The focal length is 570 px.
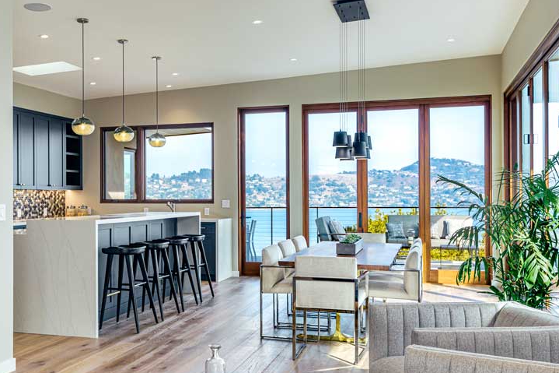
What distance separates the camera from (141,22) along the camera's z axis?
595 cm

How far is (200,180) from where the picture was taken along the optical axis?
937cm

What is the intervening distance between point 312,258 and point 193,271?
124 inches

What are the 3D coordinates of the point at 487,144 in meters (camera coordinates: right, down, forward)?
(2.91, -0.58, 8.38)

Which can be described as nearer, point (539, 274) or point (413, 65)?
point (539, 274)

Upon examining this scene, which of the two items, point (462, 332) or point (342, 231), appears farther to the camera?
point (342, 231)

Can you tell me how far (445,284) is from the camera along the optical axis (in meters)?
8.43

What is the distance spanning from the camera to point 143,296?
5949 millimetres

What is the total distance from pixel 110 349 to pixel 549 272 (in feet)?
10.8

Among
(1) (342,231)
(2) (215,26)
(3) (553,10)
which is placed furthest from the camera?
(1) (342,231)

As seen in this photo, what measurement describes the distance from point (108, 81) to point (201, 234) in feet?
9.01

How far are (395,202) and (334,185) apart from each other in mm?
937

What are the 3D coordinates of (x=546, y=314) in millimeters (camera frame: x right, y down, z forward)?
(1194, 582, 2652)

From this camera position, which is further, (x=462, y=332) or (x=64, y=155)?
(x=64, y=155)

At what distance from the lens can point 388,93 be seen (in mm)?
8649

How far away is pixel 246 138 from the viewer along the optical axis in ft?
30.3

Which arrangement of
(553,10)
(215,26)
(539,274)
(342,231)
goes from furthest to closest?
1. (342,231)
2. (215,26)
3. (553,10)
4. (539,274)

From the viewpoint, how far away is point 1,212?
3.90 metres

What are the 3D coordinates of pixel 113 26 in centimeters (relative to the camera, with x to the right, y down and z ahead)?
(-179, -172, 606)

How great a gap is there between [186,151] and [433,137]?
12.8 feet

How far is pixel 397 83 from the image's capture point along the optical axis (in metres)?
8.62

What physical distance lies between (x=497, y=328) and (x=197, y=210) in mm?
7171

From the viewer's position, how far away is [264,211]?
9.09m
